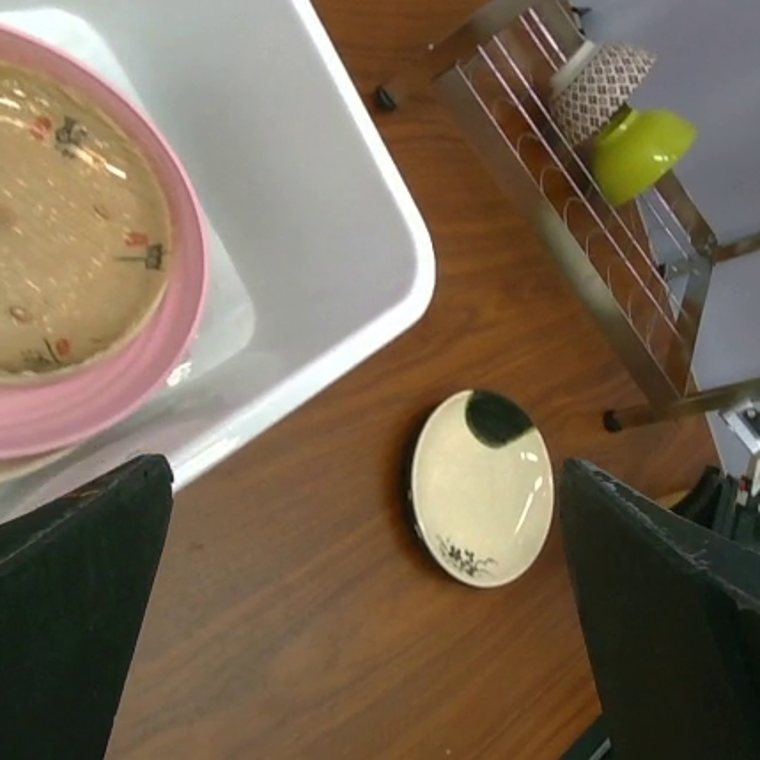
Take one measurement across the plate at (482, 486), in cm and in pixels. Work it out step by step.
Real size ≈ 14.9 cm
Edges: (474, 585), (489, 392)
Size in the image = √((489 − 474)² + (585 − 392)²) = 194 px
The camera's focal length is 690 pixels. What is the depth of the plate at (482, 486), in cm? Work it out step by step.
Distance from the camera = focal length × real size / size in the image = 690 × 14.9 / 194 = 53.0 cm
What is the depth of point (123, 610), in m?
0.120
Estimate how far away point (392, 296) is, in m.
0.341
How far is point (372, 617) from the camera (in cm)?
48.0
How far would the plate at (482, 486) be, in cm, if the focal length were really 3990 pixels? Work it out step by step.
Distance from the camera = focal length × real size / size in the image = 3990 × 14.9 / 194 = 306.4 cm
